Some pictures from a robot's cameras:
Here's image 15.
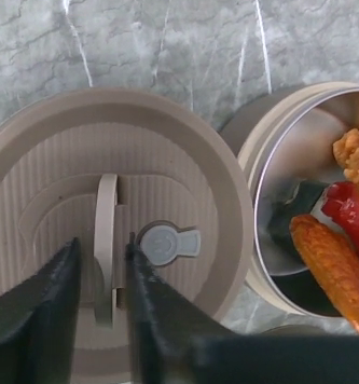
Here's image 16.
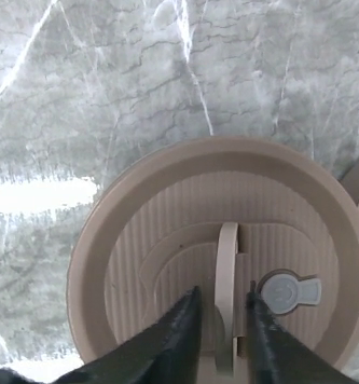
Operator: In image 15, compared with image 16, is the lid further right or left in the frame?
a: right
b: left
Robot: b
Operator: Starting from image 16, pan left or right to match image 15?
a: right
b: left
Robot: a
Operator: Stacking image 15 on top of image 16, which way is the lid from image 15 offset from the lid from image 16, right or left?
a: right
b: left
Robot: b
